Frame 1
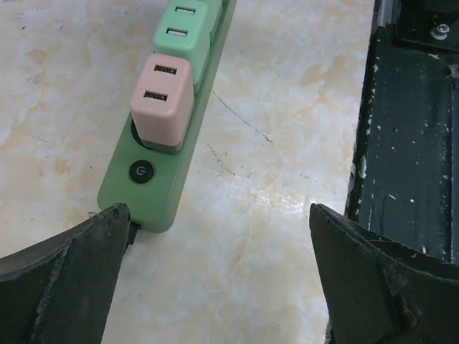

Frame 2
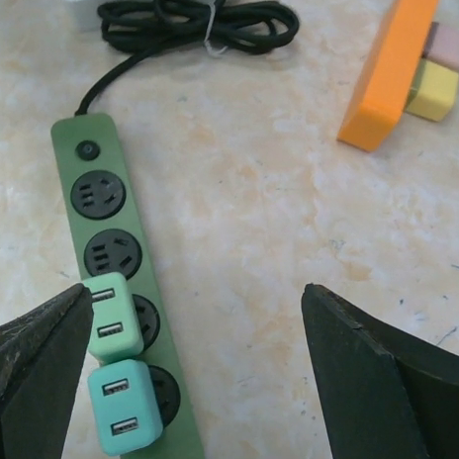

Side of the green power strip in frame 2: left.
